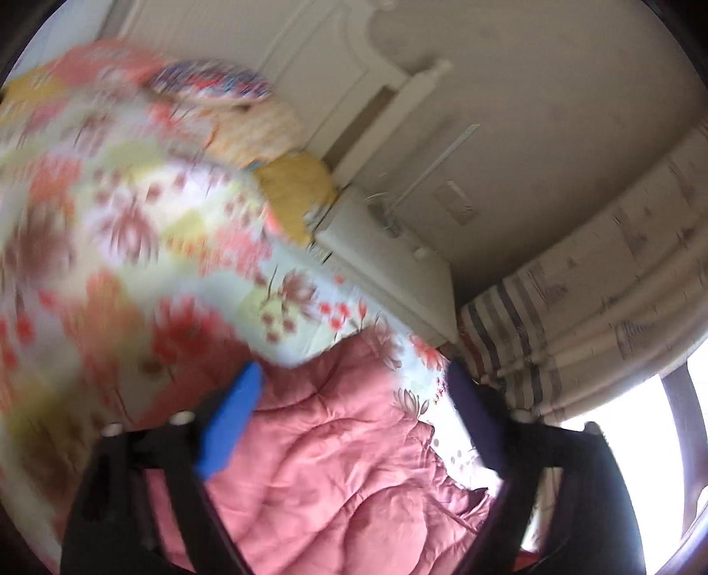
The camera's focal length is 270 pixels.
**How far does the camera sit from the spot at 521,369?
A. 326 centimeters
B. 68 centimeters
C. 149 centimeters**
B

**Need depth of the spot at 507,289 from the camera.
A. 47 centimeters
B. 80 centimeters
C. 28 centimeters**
B

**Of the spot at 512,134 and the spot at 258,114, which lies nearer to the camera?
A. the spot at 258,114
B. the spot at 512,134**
A

